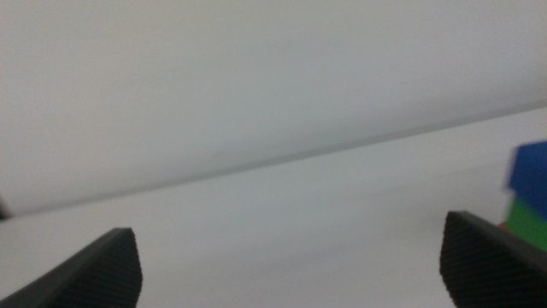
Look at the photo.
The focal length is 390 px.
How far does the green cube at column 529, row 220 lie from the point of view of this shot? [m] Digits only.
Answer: 0.365
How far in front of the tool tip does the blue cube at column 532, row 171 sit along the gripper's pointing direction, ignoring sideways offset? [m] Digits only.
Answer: 0.216
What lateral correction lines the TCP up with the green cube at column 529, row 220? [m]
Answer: 0.236 to the right
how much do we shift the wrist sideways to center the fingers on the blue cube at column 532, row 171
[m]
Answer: 0.229 to the right
